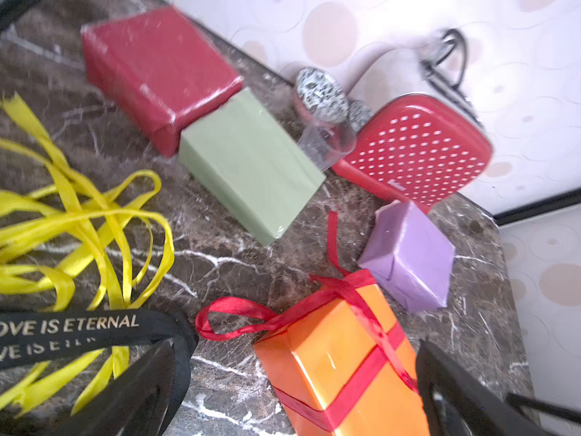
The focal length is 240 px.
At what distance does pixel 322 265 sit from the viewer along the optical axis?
0.40m

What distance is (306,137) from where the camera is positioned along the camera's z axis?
392 millimetres

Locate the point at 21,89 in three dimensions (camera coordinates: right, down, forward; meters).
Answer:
(-0.314, -0.141, 0.288)

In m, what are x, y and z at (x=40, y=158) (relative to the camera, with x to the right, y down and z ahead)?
(-0.270, -0.060, 0.266)

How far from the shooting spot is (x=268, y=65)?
52.3 centimetres

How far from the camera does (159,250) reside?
0.30m

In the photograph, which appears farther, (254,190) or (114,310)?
(254,190)

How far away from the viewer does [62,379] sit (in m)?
0.23

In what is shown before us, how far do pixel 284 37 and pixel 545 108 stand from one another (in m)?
0.55

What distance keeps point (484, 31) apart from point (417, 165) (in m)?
0.23

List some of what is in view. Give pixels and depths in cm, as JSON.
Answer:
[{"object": "yellow ribbons", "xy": [4, 273], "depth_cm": 22.2}, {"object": "black ribbon", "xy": [57, 326], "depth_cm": 23.0}]

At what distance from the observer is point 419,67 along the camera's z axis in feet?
1.31

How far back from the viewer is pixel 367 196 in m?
0.51

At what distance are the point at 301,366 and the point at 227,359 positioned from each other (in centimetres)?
11.9

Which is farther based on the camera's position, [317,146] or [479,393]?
[317,146]

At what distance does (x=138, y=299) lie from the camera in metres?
0.27

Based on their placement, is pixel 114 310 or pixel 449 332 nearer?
pixel 114 310

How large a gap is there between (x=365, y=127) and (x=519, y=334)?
651mm
